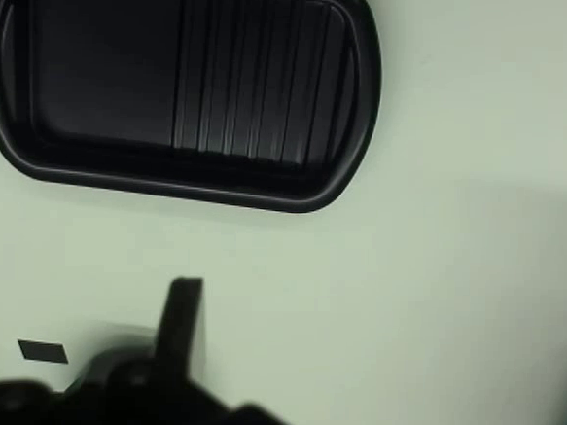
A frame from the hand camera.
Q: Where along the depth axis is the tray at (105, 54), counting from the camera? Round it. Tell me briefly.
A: Depth: 0.47 meters.
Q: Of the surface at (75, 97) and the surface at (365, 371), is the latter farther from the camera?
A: Yep
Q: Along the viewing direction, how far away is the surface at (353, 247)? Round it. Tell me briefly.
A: That's 0.52 meters.
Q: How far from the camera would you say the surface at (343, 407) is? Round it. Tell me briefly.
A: Roughly 0.58 meters from the viewpoint.
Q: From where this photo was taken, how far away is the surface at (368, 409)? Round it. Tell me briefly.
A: Approximately 0.58 meters.
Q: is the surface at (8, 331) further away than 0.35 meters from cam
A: Yep
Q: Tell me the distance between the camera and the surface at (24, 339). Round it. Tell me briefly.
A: About 0.56 meters from the camera.
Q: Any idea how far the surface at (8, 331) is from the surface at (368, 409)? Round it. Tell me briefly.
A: Around 0.29 meters.
